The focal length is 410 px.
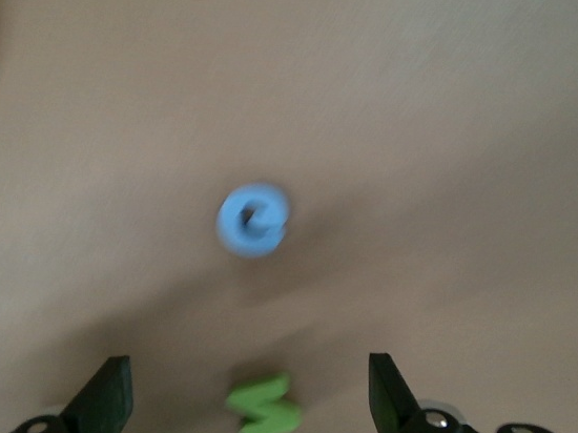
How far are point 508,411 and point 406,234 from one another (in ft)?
0.342

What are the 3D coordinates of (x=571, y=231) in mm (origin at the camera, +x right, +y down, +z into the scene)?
(130, 7, 189)

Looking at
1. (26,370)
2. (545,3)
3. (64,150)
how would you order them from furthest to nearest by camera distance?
(26,370) → (64,150) → (545,3)

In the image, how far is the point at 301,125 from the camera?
0.615 ft

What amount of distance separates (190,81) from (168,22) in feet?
0.092

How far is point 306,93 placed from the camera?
185 millimetres

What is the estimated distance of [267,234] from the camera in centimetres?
19.3

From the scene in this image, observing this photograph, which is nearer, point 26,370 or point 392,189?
point 392,189

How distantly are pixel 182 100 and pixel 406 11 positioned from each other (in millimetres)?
108

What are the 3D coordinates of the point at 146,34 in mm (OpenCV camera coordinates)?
(-66, -84, 184)

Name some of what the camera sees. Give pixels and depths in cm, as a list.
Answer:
- blue C-like capital (251, 220): 19.3 cm

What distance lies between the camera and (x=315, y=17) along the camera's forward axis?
0.588ft

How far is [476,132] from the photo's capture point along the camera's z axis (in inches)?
7.25

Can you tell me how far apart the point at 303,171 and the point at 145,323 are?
11.2 centimetres

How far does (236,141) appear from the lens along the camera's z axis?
0.190 metres

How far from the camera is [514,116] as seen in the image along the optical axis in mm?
182

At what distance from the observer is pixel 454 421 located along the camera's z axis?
10.4 cm
